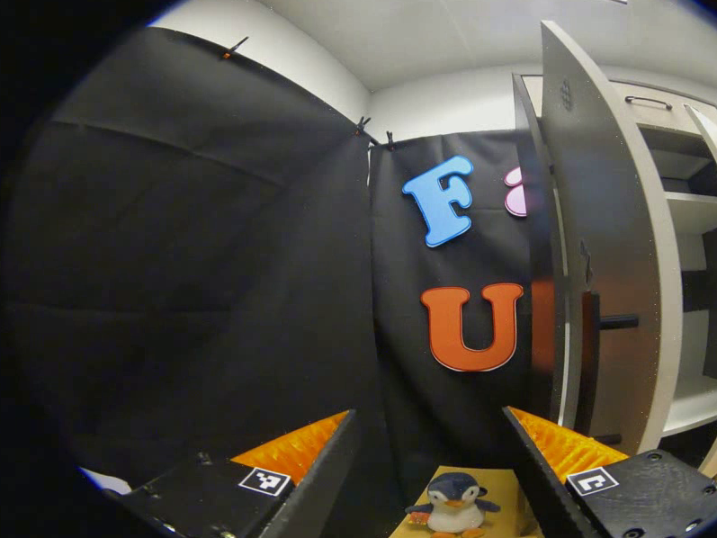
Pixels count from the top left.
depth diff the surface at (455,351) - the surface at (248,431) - 12.7 inches
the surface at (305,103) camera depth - 28.5 inches
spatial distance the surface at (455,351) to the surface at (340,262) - 18.8 inches
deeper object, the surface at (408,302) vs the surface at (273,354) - the surface at (408,302)
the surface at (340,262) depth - 33.4 inches
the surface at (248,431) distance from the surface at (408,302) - 25.7 inches
